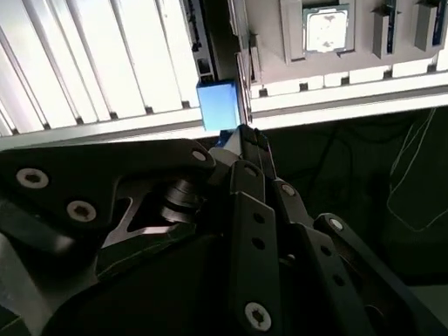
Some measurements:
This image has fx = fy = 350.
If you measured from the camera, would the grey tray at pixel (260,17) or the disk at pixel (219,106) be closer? the disk
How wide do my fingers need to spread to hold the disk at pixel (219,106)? 2.0 centimetres
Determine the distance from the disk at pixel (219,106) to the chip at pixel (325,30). 16.2 centimetres
